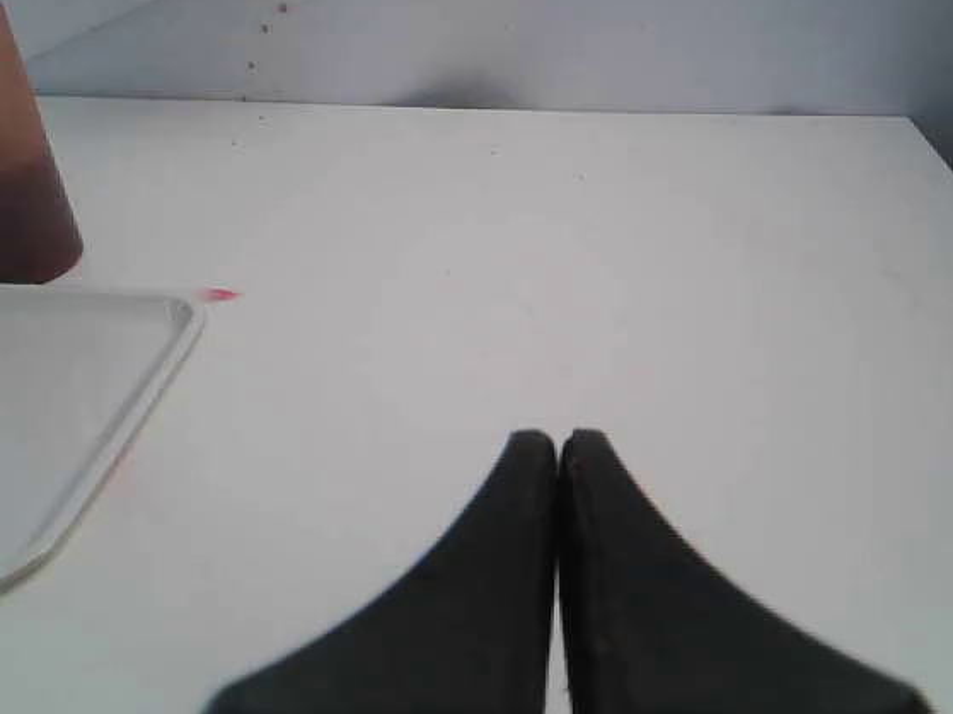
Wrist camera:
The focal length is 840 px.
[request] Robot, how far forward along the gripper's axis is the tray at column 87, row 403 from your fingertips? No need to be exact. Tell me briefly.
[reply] 255 mm or so.
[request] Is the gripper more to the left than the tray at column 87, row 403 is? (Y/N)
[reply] N
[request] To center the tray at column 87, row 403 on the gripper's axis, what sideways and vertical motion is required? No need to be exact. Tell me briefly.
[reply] Go 212 mm left and 110 mm down.
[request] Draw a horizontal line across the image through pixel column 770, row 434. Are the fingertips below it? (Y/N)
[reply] Y.
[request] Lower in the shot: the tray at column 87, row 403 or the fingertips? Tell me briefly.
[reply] In the shot, the fingertips appear lower than the tray at column 87, row 403.
